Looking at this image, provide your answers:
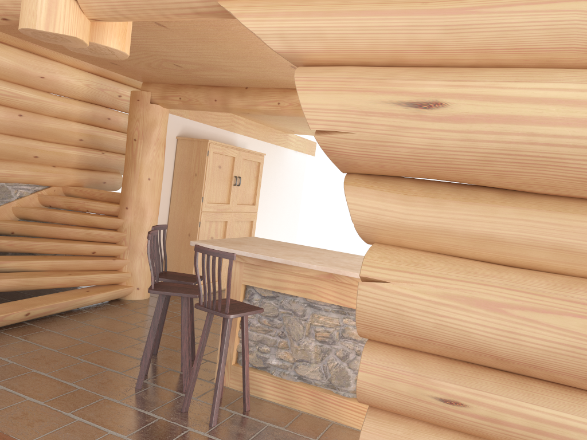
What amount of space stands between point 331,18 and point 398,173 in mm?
800

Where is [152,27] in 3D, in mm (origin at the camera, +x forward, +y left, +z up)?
(4285, 1186, 1626)

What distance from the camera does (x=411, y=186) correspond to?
2.36m

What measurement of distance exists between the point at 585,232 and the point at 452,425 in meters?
0.98

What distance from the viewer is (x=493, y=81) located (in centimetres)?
208

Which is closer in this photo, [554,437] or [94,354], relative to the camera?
[554,437]

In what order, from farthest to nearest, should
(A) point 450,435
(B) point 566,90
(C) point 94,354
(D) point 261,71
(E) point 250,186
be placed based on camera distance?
(E) point 250,186, (D) point 261,71, (C) point 94,354, (A) point 450,435, (B) point 566,90

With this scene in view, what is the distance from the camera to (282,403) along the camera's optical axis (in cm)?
434

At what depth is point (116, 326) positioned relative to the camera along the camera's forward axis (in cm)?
587

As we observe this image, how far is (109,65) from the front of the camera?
20.2 ft

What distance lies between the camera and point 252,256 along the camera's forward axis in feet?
14.1

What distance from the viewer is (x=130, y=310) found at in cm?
663

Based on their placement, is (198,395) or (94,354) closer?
(198,395)

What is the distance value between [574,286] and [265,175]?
29.1 feet

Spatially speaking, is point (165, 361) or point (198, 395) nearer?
point (198, 395)

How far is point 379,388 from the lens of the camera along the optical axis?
7.47 ft

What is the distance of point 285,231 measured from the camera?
11.9 m

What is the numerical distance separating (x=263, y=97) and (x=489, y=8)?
4388 millimetres

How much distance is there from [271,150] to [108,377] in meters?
6.99

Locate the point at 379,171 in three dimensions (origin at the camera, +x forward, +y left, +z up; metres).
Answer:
(2.37, -0.40, 0.23)

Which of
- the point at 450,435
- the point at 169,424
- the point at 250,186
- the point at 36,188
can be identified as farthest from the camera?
the point at 250,186

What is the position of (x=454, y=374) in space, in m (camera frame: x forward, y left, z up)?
(2.19, -0.69, -0.67)

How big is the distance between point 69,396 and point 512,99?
3.79 meters
